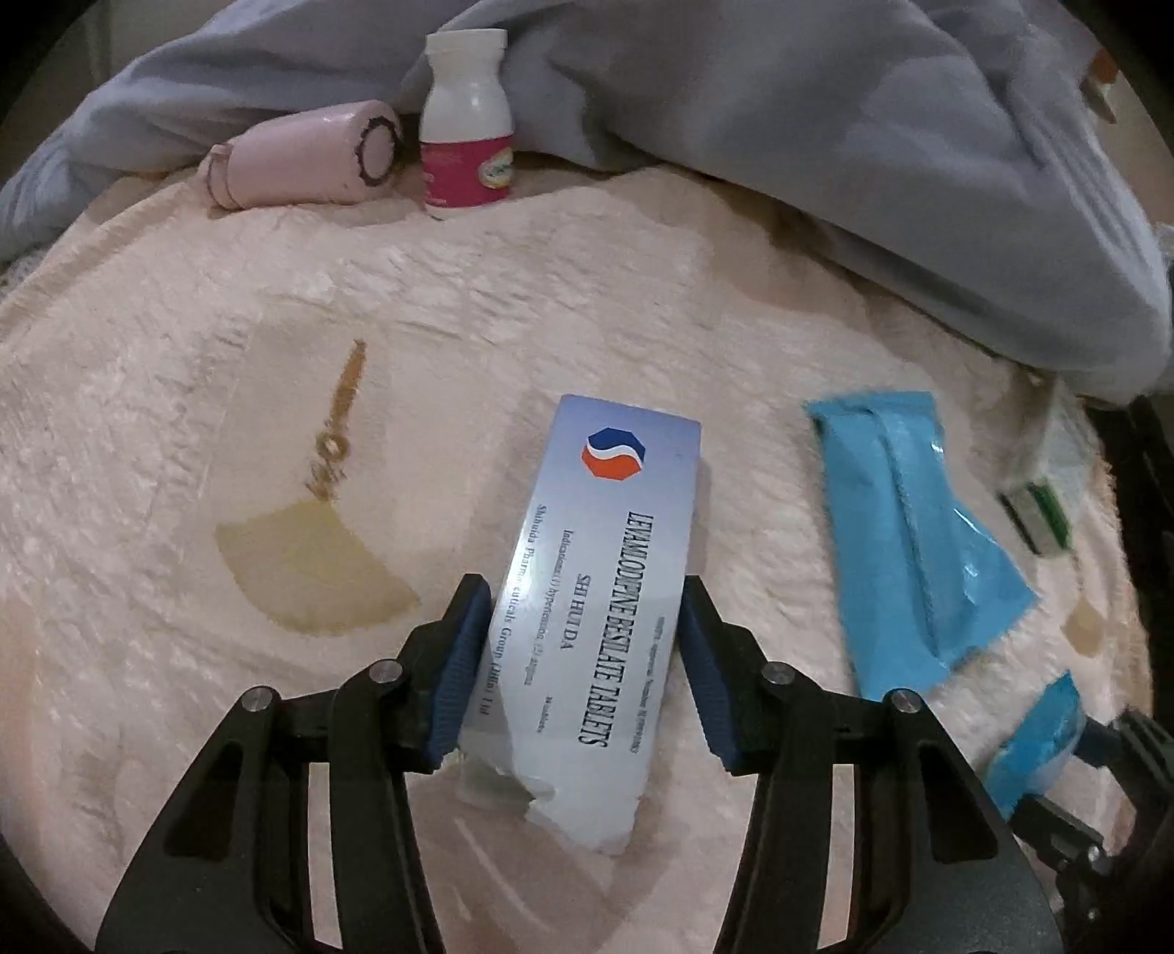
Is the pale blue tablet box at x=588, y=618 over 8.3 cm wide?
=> nope
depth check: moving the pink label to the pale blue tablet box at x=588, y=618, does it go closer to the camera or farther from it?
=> closer
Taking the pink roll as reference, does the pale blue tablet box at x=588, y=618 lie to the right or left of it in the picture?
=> right
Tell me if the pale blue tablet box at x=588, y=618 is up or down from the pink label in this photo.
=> down
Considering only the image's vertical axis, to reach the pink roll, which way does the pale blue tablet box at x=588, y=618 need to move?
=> up
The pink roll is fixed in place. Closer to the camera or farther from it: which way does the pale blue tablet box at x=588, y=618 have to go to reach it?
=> farther
